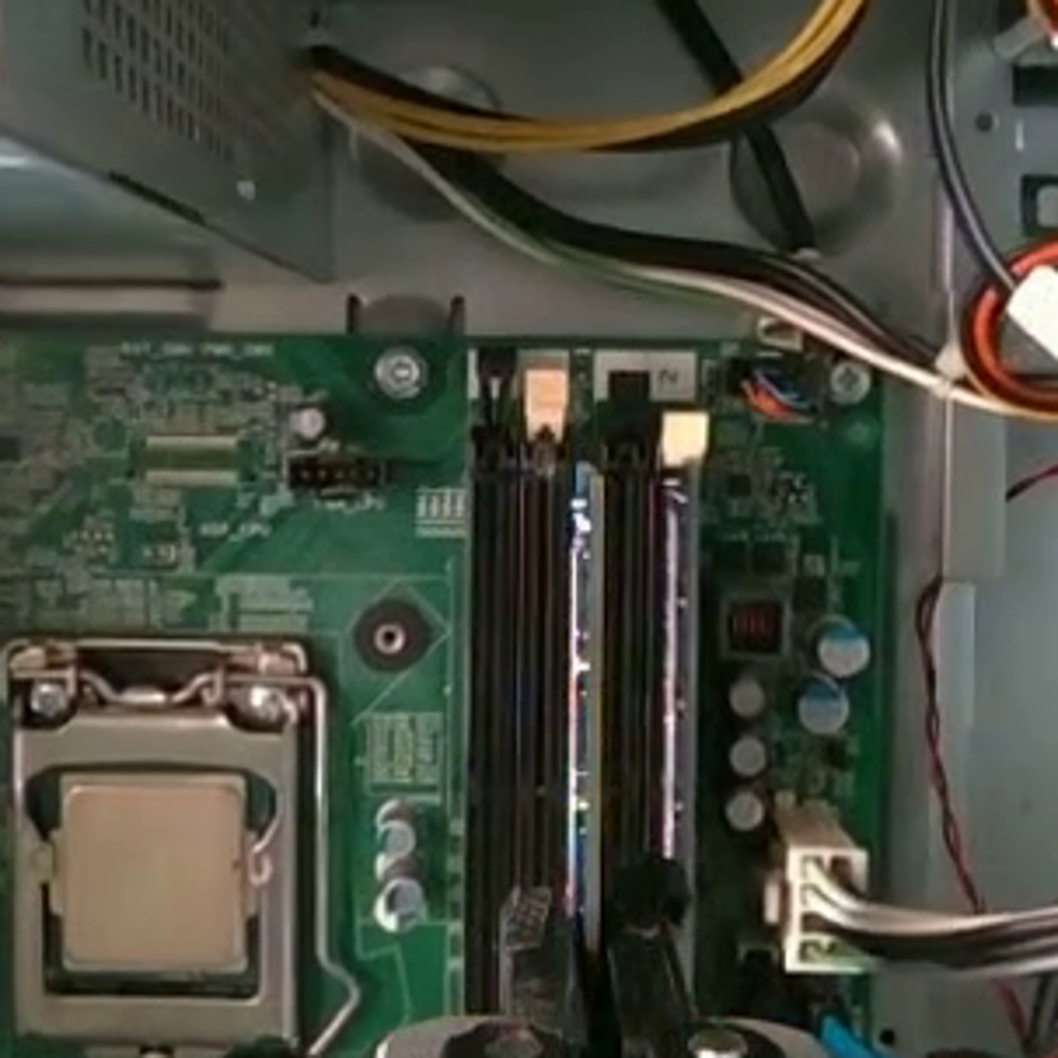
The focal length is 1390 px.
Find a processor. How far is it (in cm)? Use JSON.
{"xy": [151, 874], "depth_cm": 22.2}
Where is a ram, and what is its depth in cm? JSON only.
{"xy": [682, 672], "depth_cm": 20.4}
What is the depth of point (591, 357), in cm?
22.2
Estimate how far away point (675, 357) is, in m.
0.22
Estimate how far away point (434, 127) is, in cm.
20.6
